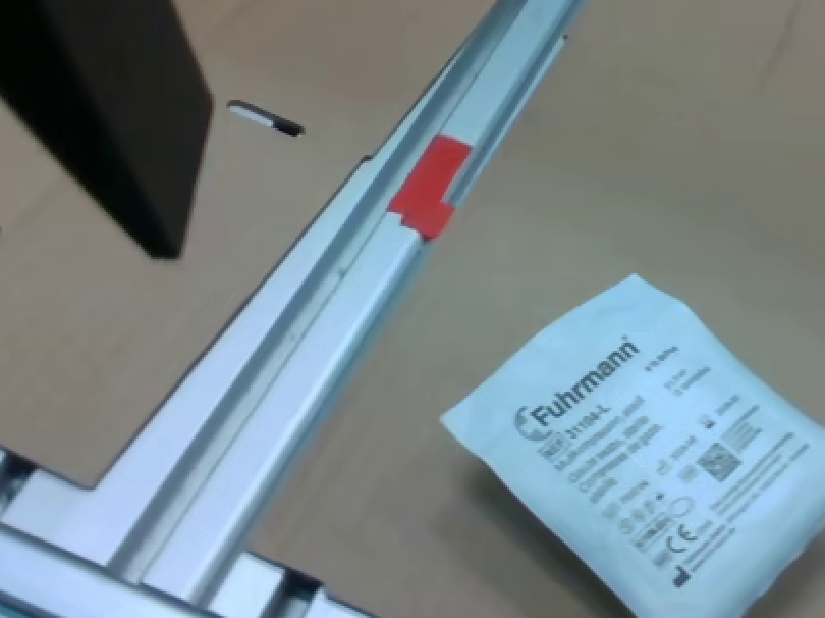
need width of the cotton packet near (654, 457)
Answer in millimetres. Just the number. 86
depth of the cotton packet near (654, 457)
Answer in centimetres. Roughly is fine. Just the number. 31
